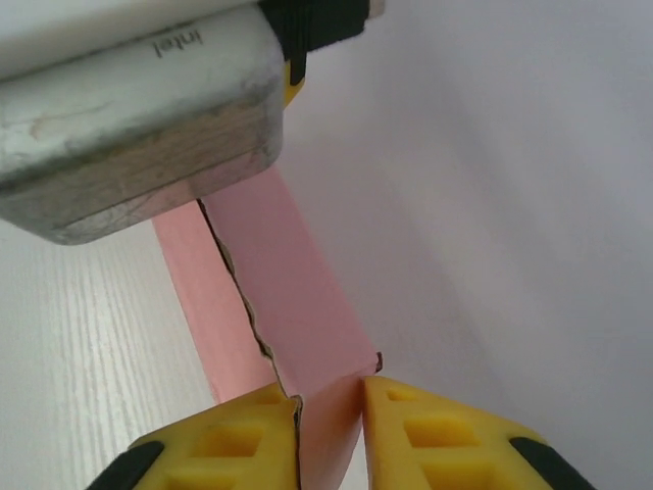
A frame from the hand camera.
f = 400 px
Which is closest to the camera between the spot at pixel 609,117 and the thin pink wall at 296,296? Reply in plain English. Pretty sure it's the thin pink wall at 296,296.
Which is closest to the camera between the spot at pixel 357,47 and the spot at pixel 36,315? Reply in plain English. Pretty sure it's the spot at pixel 36,315.
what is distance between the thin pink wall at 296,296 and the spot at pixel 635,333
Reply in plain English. The distance is about 0.202 m.
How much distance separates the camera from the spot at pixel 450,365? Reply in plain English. The depth is 0.195 m.
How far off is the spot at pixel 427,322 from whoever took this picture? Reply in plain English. Its depth is about 0.203 m.
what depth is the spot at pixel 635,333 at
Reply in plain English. 0.201 m from the camera.
